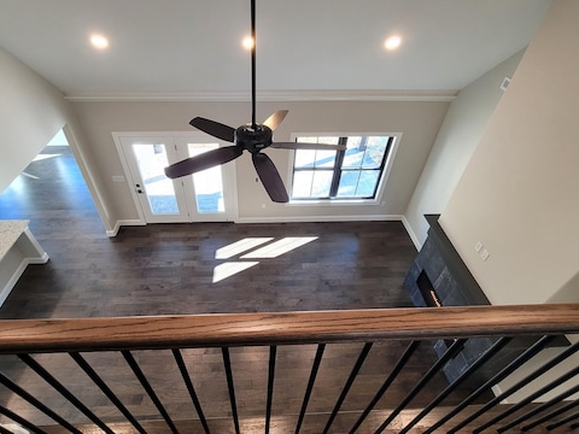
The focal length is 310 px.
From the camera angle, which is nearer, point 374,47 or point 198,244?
point 374,47

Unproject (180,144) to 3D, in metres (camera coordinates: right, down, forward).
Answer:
(-1.66, -1.10, 4.56)

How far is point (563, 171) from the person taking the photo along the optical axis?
8.10ft

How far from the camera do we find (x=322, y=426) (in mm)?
1470

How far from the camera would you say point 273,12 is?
255cm

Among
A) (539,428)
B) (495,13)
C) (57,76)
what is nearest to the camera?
(539,428)

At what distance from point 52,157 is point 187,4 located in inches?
266

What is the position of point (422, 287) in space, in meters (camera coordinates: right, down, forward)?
(1.72, 0.92, 4.19)

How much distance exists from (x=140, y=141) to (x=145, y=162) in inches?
15.5

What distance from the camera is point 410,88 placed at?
4.31 metres

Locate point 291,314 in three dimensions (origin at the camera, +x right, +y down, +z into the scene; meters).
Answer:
(0.00, 0.24, 0.78)

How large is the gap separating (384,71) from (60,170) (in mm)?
6895

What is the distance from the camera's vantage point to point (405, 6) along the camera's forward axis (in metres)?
2.62

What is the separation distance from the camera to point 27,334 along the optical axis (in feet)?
2.23

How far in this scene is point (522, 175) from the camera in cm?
280

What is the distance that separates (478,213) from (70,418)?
4559mm

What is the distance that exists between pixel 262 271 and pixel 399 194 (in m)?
2.81

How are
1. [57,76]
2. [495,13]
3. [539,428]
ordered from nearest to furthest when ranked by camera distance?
[539,428]
[495,13]
[57,76]

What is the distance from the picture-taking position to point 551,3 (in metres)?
2.62

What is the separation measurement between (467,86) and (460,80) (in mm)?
219

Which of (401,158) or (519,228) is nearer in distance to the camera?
(519,228)

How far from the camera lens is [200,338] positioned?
28.5 inches

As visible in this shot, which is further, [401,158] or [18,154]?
[401,158]
